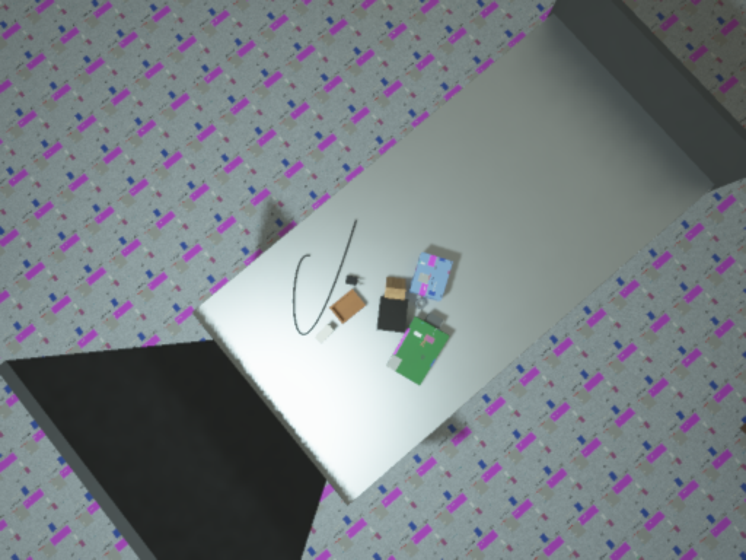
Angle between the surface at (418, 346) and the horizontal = 12°
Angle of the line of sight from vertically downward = 5°
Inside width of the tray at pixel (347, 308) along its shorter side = 0.044 m
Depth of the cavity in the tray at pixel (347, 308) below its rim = 0.013 m
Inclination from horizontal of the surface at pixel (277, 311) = 0°
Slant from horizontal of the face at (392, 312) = 0°
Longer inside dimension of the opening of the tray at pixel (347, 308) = 0.064 m
